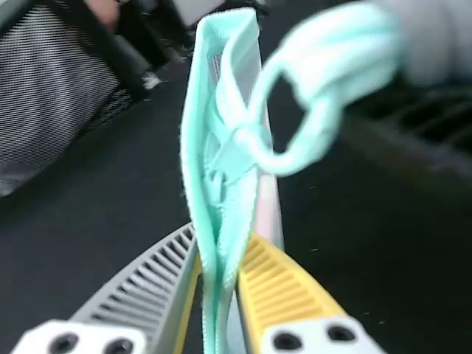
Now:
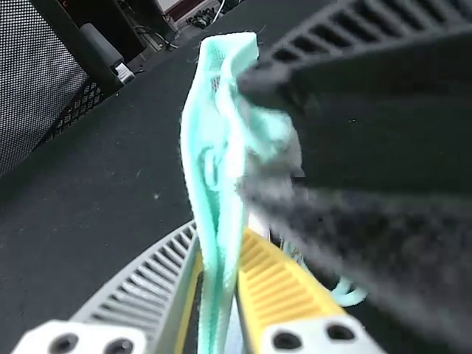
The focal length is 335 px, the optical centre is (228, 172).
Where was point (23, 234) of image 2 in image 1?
[98, 249]
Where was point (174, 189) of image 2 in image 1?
hidden
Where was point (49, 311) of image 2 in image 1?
hidden
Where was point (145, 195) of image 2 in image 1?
hidden
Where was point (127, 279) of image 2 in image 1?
on the gripper
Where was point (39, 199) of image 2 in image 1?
[114, 221]
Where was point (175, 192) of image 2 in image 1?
hidden
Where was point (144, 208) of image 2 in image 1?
hidden
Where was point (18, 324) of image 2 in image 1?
hidden
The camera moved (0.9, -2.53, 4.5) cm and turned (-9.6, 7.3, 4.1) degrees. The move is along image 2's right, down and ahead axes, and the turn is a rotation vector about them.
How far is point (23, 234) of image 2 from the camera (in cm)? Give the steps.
In image 1: (98, 249)
Lens distortion: small
Without the rotation = (98, 249) rotated by (9.6, -7.3, -4.1) degrees = (55, 205)
Parallax in x = 55 − 23 = 32 px
Pixels from centre = 55 − 228 = -173 px
Depth = (focal length × move right − pixels from centre × move ahead) / parallax = (335 × 0.9 − (-173) × 4.5) / 32 = (301.5 − (-778.5)) / 32 = 1080 / 32 = 33.8 cm
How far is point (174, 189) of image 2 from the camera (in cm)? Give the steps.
In image 1: hidden, so can't triangulate
Depth ≈ 31.8 cm
